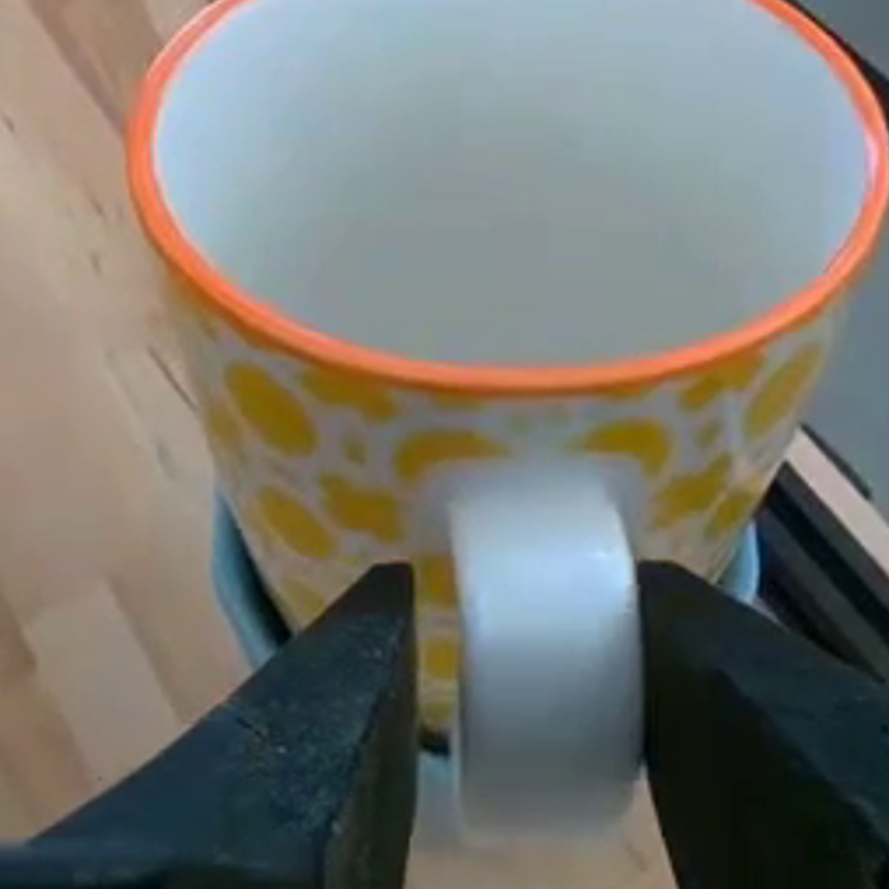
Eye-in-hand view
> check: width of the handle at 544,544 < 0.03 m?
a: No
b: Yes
b: Yes
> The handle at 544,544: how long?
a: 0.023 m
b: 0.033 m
b: 0.033 m
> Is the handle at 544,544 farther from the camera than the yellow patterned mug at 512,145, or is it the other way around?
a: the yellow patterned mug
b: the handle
a: the yellow patterned mug
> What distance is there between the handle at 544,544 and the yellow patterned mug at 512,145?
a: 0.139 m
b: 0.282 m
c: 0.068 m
c: 0.068 m
